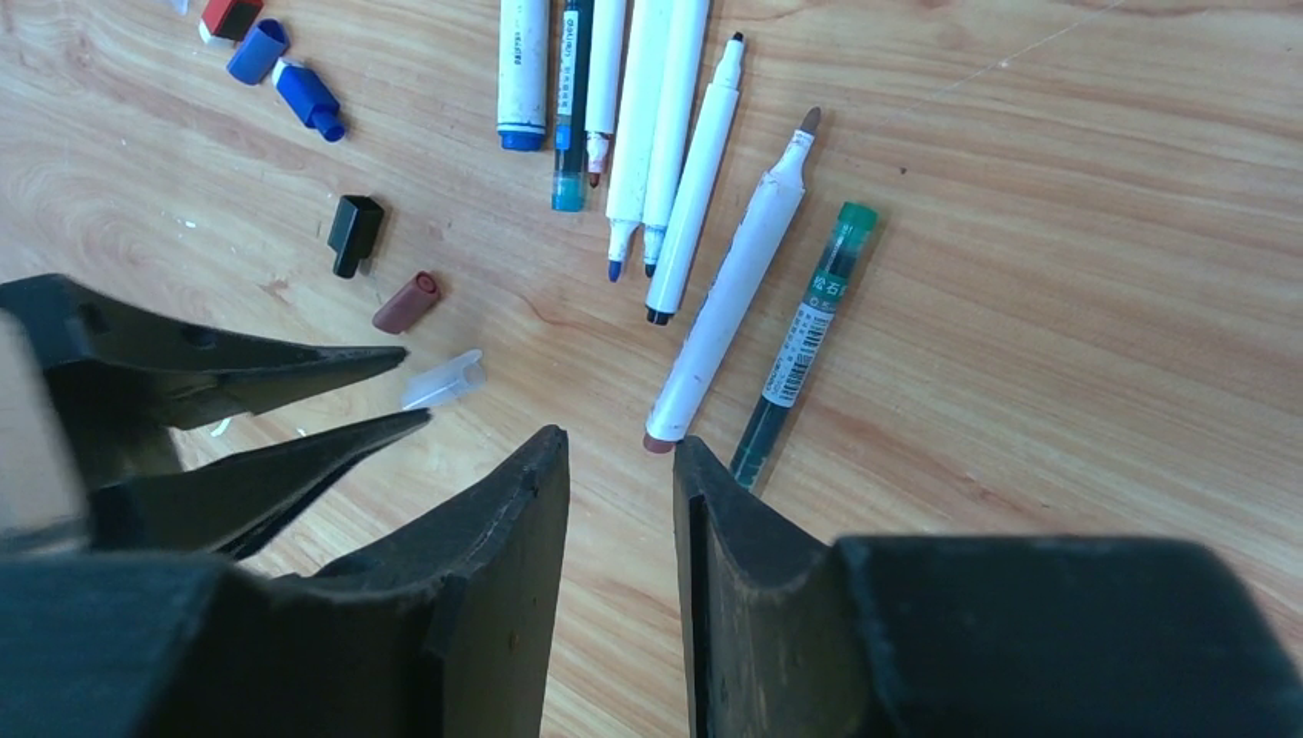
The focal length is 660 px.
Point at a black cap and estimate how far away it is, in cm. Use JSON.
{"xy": [360, 214], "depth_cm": 25.7}
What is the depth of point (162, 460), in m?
0.195
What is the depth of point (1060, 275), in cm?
15.7
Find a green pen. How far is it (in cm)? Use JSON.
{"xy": [856, 219], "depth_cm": 17.0}
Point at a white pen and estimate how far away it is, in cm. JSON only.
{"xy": [681, 39], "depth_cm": 18.2}
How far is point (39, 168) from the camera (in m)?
0.409
